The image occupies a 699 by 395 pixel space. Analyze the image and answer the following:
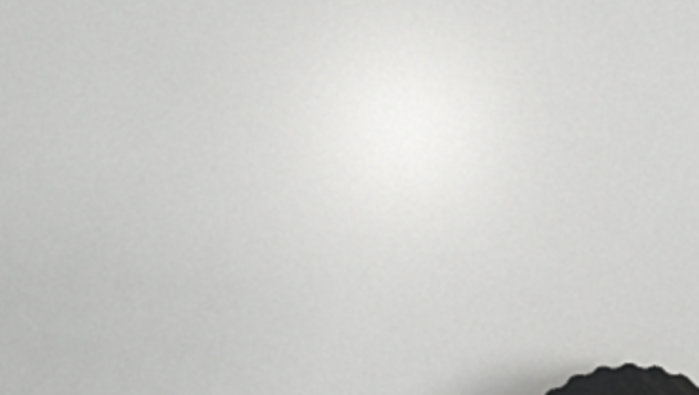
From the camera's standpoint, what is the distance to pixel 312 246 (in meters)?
0.219

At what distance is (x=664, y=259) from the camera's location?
219mm

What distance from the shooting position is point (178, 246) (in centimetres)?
21.9

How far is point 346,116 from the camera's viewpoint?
8.46 inches

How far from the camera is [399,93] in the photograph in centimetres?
21.4

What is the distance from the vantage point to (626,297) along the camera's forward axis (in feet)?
0.723

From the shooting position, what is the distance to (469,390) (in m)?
0.223
